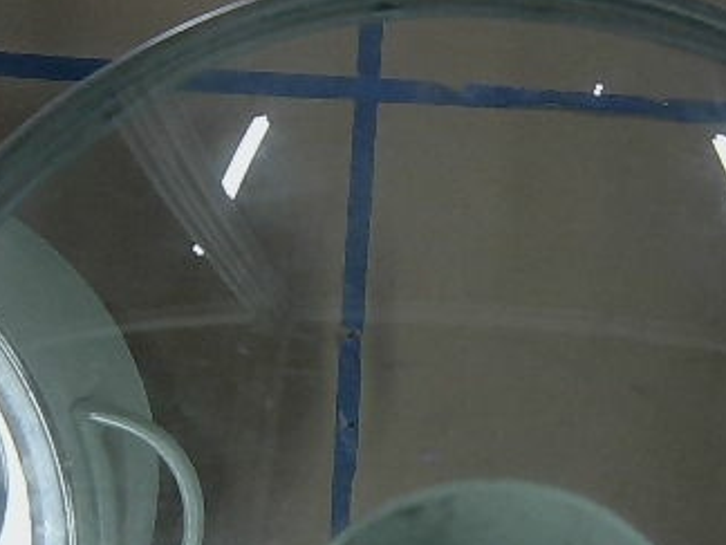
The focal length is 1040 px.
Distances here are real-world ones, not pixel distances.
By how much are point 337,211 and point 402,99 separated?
0.06m

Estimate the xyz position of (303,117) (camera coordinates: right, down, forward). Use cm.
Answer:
(-2.5, -6.6, 45.2)

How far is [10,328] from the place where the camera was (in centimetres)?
32.1

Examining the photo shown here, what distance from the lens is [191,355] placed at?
0.45m

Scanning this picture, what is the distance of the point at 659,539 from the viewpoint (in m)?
0.46

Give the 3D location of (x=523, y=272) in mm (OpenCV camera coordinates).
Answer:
(70, 0, 455)

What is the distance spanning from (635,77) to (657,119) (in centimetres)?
2.1

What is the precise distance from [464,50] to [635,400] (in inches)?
6.70

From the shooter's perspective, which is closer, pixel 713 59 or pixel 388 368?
pixel 713 59

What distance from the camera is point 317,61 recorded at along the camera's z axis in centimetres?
45.1

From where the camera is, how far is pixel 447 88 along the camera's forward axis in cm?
45.2

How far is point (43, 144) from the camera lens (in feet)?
0.59

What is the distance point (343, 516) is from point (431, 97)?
188 mm

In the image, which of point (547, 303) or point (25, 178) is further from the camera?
point (547, 303)

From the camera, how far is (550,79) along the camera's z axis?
1.481 feet

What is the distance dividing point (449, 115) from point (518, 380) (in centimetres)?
11.9

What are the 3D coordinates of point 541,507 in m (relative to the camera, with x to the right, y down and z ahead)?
(0.026, 0.034, 0.149)

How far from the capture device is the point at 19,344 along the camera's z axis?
1.045ft

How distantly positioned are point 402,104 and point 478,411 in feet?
0.45

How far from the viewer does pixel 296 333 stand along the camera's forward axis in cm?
45.6
